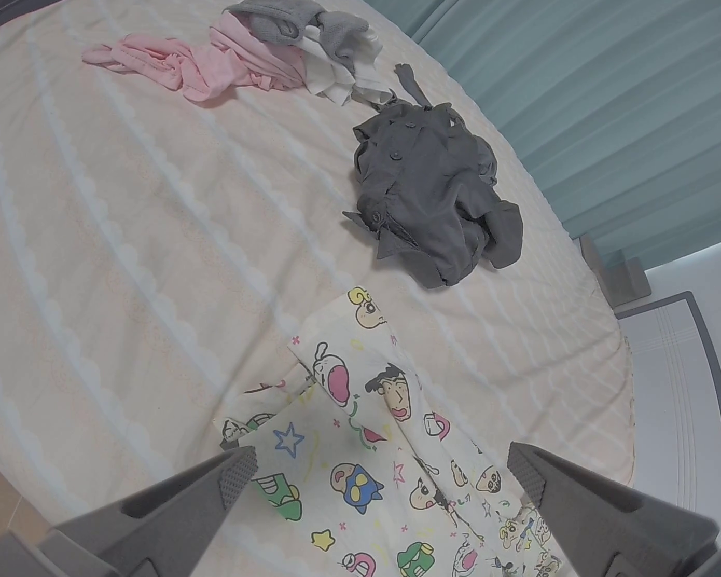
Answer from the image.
Distance, point (260, 511) to point (417, 529)?
A: 15.9 centimetres
B: 35.0 centimetres
C: 76.8 centimetres
D: 7.3 centimetres
A

Is point (312, 359) in excess of 31 centimetres from the lens?
A: No
B: Yes
A

does point (423, 125) sit closer to the lens than point (260, 511) does
A: No
B: Yes
A

Find the distance between point (147, 327) and point (410, 174).
A: 28.5 centimetres
B: 13.3 centimetres
C: 61.2 centimetres
A

does point (147, 327) exceed 9.9 centimetres in distance from the camera
A: No
B: Yes
B

